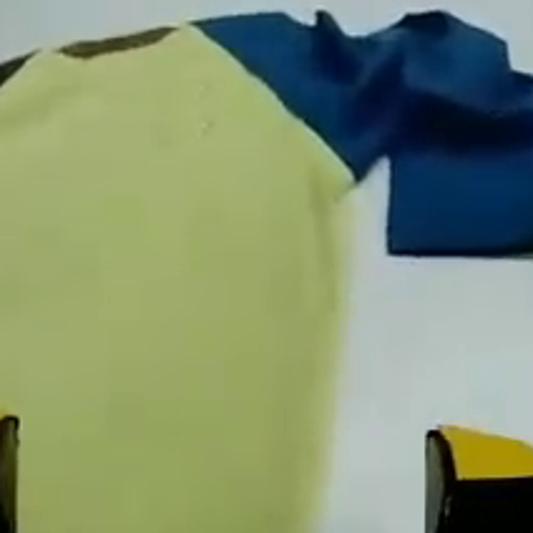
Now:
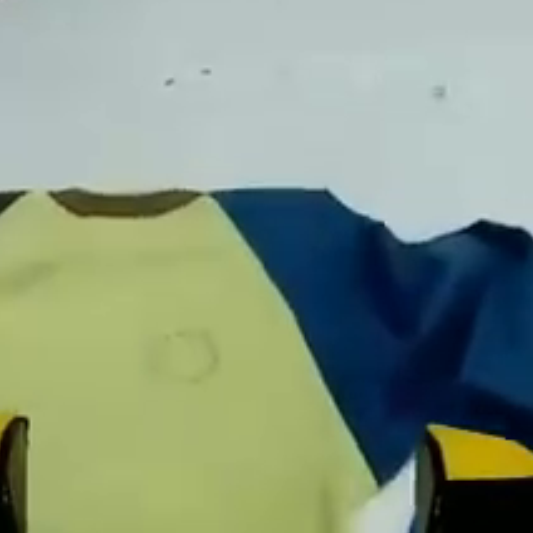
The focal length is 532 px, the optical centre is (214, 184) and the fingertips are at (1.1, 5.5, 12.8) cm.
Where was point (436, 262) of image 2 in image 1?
[377, 44]
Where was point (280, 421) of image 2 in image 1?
[269, 148]
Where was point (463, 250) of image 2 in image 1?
[398, 35]
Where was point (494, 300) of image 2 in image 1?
[422, 50]
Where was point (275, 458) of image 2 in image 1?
[266, 176]
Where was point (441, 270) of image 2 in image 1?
[381, 47]
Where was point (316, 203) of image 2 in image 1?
[276, 21]
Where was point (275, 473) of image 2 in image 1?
[272, 182]
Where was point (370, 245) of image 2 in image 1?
[324, 38]
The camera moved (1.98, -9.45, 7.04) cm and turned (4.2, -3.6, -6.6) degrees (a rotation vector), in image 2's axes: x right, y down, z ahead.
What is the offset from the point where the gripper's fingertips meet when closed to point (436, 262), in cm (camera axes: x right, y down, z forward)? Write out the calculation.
Match in image 1: (377, 44)
Lens distortion: too large to triangulate
Depth by eye ≈ 24.8 cm
Right of the camera ≈ 11.1 cm
Down from the camera ≈ 3.9 cm
Offset = (right, down, depth) - fingertips = (11.1, 3.9, 24.8) - (1.1, 5.5, 12.8) = (10.0, -1.6, 12.0) cm
Between the fingers? no
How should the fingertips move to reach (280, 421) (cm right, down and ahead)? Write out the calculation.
Match in image 1: (269, 148)
Lens distortion: too large to triangulate
Depth by eye ≈ 20.9 cm
Right of the camera ≈ 2.8 cm
Down from the camera ≈ 10.1 cm
Offset = (right, down, depth) - fingertips = (2.8, 10.1, 20.9) - (1.1, 5.5, 12.8) = (1.7, 4.6, 8.1) cm
Between the fingers? no
